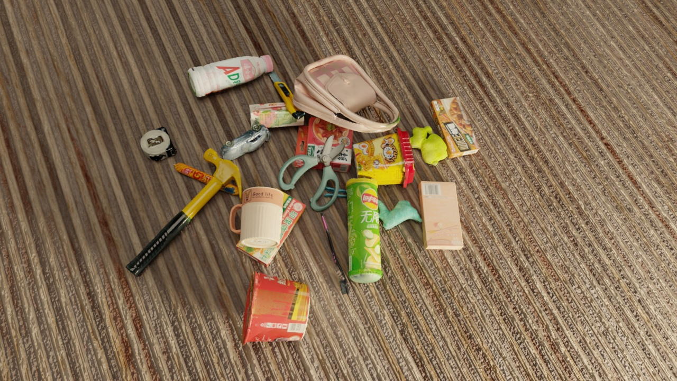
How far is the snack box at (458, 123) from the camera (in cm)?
119.4
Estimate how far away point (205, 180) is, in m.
1.048
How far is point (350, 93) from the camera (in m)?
1.047
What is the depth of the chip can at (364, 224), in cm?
103.3
